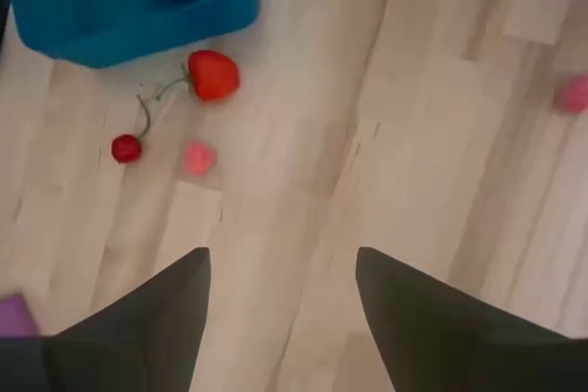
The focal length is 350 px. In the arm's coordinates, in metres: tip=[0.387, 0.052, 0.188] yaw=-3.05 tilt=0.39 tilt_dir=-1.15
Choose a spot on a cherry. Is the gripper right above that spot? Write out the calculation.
Cherry: pixel (125, 149)
Spot straight below the gripper: (299, 221)
Error right in the image ≈ -0.150 m
Error up in the image ≈ 0.062 m
Image right, in the arm's axes = (cos(yaw), sin(yaw)) = (cos(-3.05), sin(-3.05)) = (-0.996, -0.091)
Image up, in the arm's axes = (-sin(yaw), cos(yaw)) = (0.091, -0.996)
Move = error right · image right + error up · image up = -0.150 · (-0.996, -0.091) + 0.062 · (0.091, -0.996) = (0.155, -0.048) m
New position = tip + move = (0.387, 0.052) + (0.155, -0.048) = (0.542, 0.004) m
Distance to move = √(0.155² + (-0.048)²) = 0.162 m
Lined up (within 0.02 m)? 0.162 ≥ 0.02, so no
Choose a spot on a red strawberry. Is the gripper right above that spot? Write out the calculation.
Red strawberry: pixel (212, 74)
Spot straight below the gripper: (299, 221)
Error right in the image ≈ -0.068 m
Error up in the image ≈ 0.119 m
Image right, in the arm's axes = (cos(yaw), sin(yaw)) = (cos(-3.05), sin(-3.05)) = (-0.996, -0.091)
Image up, in the arm's axes = (-sin(yaw), cos(yaw)) = (0.091, -0.996)
Move = error right · image right + error up · image up = -0.068 · (-0.996, -0.091) + 0.119 · (0.091, -0.996) = (0.079, -0.112) m
New position = tip + move = (0.387, 0.052) + (0.079, -0.112) = (0.466, -0.060) m
Distance to move = √(0.079² + (-0.112)²) = 0.137 m
Lined up (within 0.02 m)? 0.137 ≥ 0.02, so no
